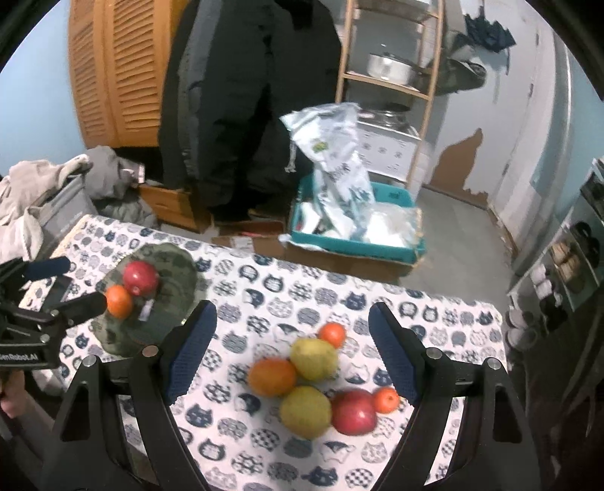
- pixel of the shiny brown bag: not in frame
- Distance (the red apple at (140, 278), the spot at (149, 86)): 66.5 cm
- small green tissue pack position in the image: no small green tissue pack in this image
